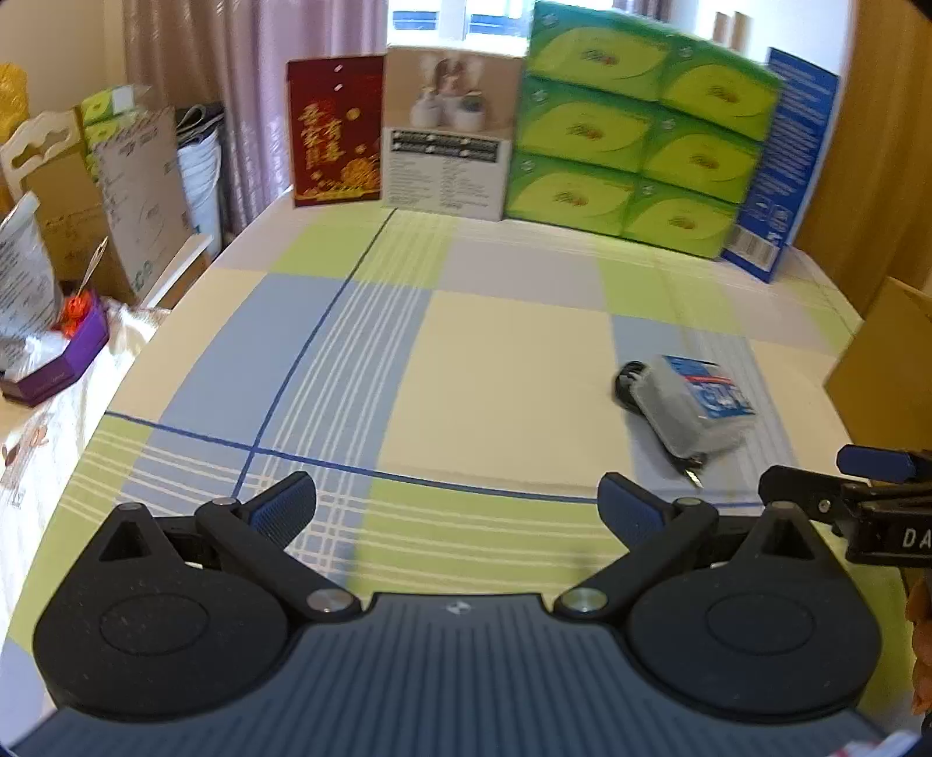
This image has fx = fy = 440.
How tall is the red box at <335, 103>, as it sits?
Approx. 15.8 centimeters
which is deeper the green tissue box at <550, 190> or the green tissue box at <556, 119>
The green tissue box at <550, 190>
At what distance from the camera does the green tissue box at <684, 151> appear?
Approx. 35.6 centimeters
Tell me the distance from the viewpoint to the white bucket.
Approx. 99.7 centimeters
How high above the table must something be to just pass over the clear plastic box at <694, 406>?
Approx. 5.4 centimeters
